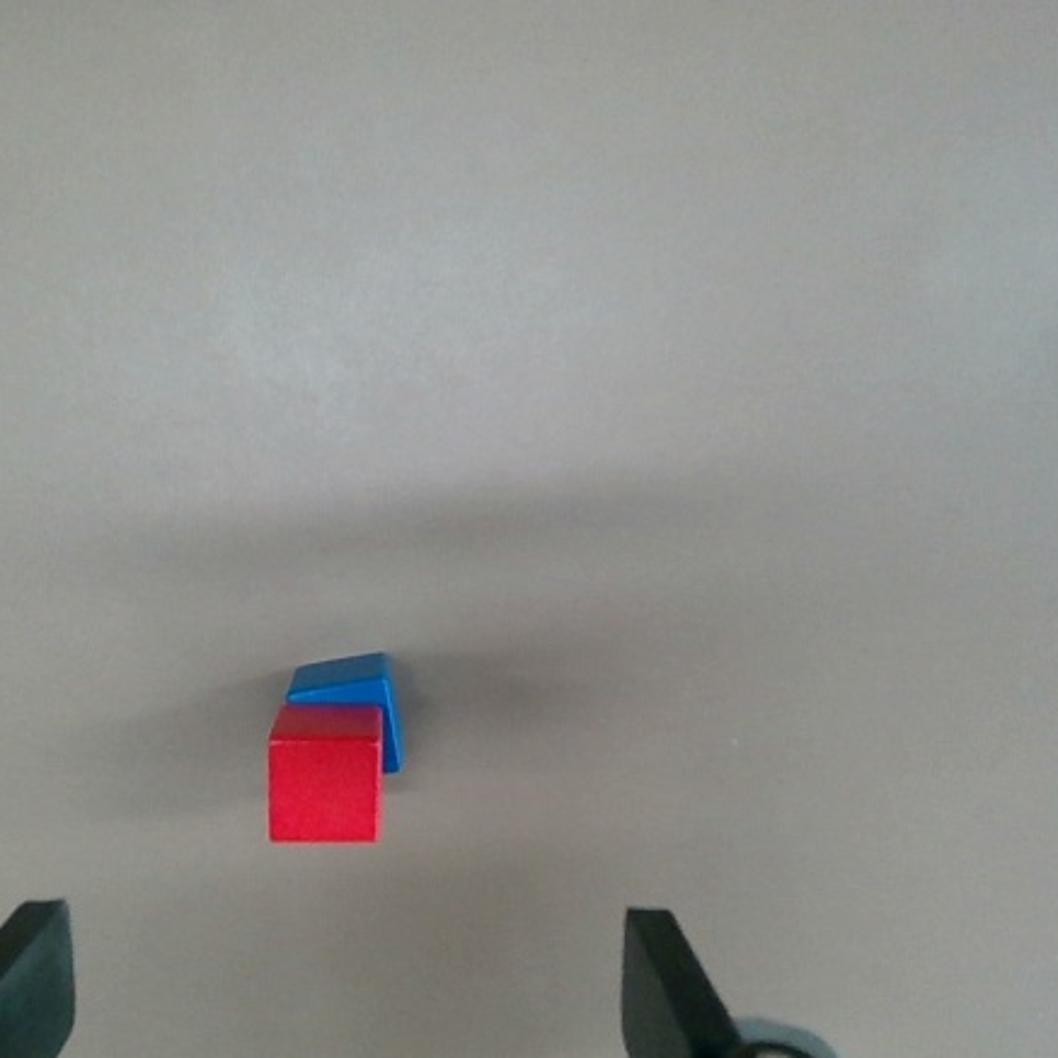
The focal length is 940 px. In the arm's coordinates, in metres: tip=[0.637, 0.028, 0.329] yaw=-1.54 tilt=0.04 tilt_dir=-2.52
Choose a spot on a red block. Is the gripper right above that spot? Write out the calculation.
Red block: at (323, 749)
Spot straight below the gripper: (377, 604)
Offset right in the image: about -0.022 m
Offset up in the image: about -0.046 m
Image right, in the arm's axes = (cos(yaw), sin(yaw)) = (cos(-1.54), sin(-1.54)) = (0.031, -1.000)
Image up, in the arm's axes = (-sin(yaw), cos(yaw)) = (1.000, 0.031)
Move = offset right * image right + offset up * image up = -0.022 * (0.031, -1.000) + (-0.046) * (1.000, 0.031) = (-0.047, 0.021) m
Target = tip + move = (0.637, 0.028) + (-0.047, 0.021) = (0.590, 0.049) m
Length of the move = sqrt((-0.047)^2 + 0.021^2) = 0.051 m
Lined up (within 0.02 m)? 0.051 >= 0.02, so no
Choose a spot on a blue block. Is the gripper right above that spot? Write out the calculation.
Blue block: at (359, 679)
Spot straight below the gripper: (377, 604)
Offset right in the image: about -0.009 m
Offset up in the image: about -0.030 m
Image right, in the arm's axes = (cos(yaw), sin(yaw)) = (cos(-1.54), sin(-1.54)) = (0.031, -1.000)
Image up, in the arm's axes = (-sin(yaw), cos(yaw)) = (1.000, 0.031)
Move = offset right * image right + offset up * image up = -0.009 * (0.031, -1.000) + (-0.030) * (1.000, 0.031) = (-0.030, 0.008) m
Target = tip + move = (0.637, 0.028) + (-0.030, 0.008) = (0.607, 0.036) m
Length of the move = sqrt((-0.030)^2 + 0.008^2) = 0.031 m
Lined up (within 0.02 m)? 0.031 >= 0.02, so no
